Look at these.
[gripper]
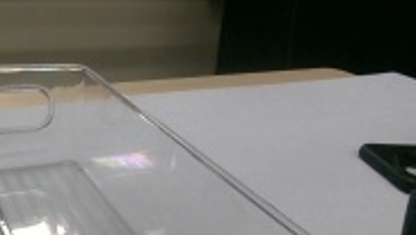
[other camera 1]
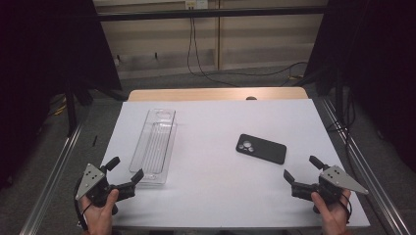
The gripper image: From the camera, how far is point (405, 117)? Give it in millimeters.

around 591 millimeters

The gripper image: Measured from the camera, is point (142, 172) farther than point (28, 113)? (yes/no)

no

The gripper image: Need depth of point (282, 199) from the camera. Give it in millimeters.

around 362 millimeters

